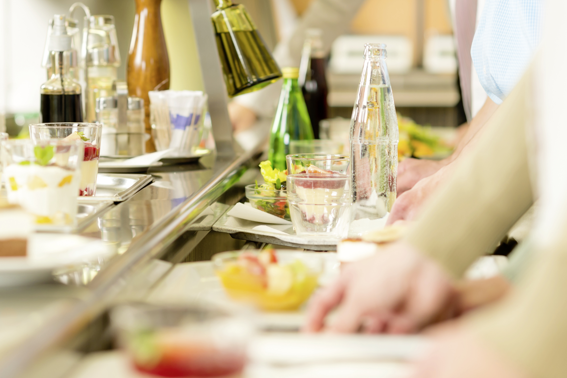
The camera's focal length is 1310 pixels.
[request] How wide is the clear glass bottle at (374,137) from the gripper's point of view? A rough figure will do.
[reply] 6 cm
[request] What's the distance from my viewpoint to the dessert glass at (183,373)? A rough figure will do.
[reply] 89 cm
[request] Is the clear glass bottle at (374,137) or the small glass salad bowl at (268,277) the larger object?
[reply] the clear glass bottle
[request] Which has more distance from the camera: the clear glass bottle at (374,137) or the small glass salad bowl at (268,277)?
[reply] the clear glass bottle
